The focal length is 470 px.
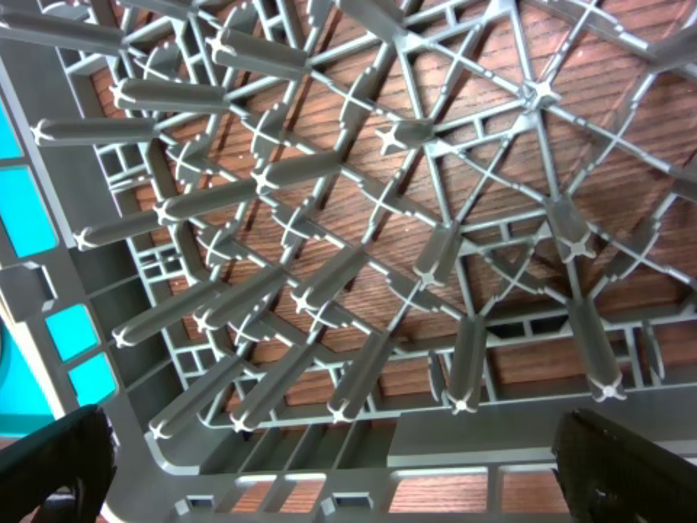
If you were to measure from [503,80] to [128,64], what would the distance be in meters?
0.215

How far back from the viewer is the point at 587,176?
229 millimetres

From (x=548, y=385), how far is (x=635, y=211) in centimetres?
10.3

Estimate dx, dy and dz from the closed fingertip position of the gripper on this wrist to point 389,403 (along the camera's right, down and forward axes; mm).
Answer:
(29, 53, 198)

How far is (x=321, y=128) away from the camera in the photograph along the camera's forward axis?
261 millimetres

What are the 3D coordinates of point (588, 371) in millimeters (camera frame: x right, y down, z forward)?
(88, 40, 175)

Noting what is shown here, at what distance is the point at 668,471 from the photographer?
6.6 cm

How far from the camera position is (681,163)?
22.0 cm

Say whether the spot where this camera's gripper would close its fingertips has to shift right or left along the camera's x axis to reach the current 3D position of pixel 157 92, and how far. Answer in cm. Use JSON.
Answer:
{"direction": "left", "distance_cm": 8.4}

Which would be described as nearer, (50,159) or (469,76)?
(469,76)

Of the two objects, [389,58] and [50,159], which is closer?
[389,58]

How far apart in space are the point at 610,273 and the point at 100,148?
12.03 inches

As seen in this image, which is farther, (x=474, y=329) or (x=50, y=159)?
(x=50, y=159)

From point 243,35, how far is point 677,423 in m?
0.254

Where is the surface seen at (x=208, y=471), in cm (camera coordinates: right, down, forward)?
(-9.0, 13.4, 29.8)

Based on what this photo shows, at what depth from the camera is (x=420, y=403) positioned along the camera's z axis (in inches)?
11.16

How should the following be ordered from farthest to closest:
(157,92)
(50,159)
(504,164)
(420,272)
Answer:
(50,159) > (504,164) > (157,92) > (420,272)

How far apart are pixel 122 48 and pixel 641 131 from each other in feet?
0.925

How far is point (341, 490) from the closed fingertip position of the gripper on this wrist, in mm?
164

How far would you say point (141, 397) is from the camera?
0.304m

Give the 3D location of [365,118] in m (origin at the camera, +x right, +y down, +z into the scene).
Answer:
(0.009, -0.077, 0.253)

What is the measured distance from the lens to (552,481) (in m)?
0.207

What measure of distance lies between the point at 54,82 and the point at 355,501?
299 mm

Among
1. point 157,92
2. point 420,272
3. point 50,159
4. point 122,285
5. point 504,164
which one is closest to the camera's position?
point 420,272

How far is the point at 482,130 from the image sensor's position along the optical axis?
230 millimetres

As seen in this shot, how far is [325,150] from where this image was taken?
263 mm

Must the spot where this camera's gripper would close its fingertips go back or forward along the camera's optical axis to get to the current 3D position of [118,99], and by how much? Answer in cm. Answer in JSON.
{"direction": "forward", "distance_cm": 10.0}
